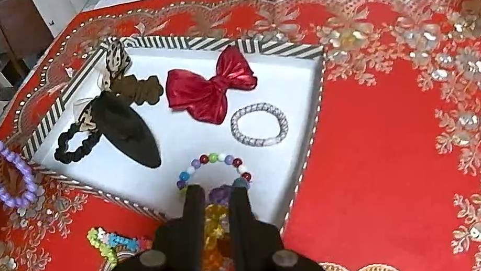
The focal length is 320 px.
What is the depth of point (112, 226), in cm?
30.7
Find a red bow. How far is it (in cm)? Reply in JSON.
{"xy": [189, 91], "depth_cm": 36.4}
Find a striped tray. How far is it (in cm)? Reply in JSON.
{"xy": [288, 70], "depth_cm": 38.1}
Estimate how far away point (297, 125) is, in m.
0.33
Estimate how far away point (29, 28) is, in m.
1.04
